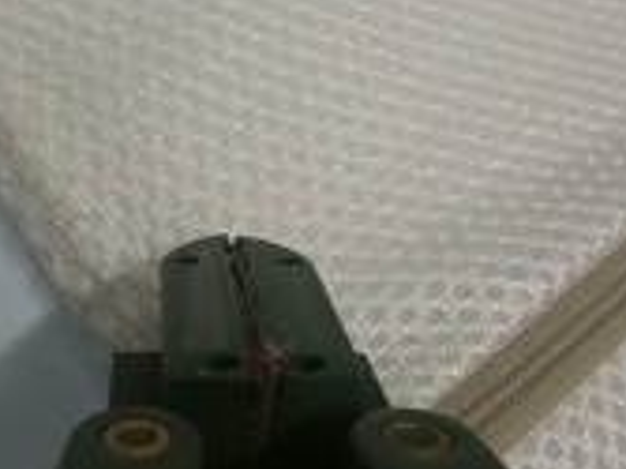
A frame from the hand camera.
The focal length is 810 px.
Prompt: What's the depth to the spot at (316, 365)?
Response: 3.1 inches.

Prompt: What's the depth to the spot at (350, 403)?
Response: 3.0 inches.

Prompt: What's the depth to the spot at (264, 163)?
Response: 4.8 inches.

Prompt: What's the depth to the spot at (58, 84)?
Response: 4.4 inches.

Prompt: What's the depth to the spot at (69, 309)?
Response: 3.9 inches.

Prompt: What's the depth to the spot at (193, 369)?
Response: 2.9 inches.

